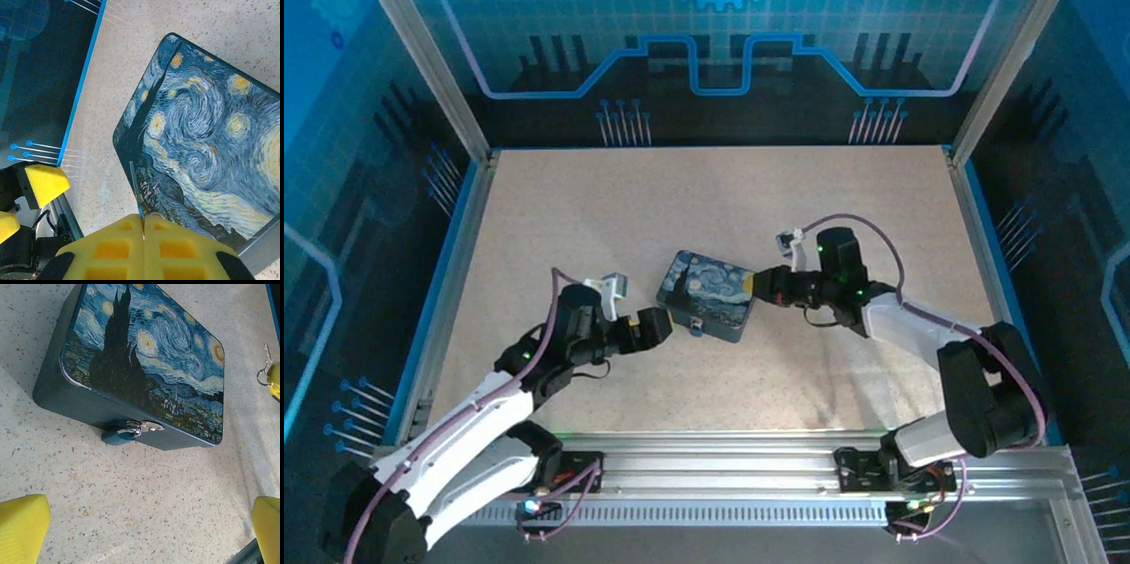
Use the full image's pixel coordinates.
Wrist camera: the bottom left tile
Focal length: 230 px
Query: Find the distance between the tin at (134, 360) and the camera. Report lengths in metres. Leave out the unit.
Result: 0.175
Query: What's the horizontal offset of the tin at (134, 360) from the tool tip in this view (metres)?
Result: left: 0.013
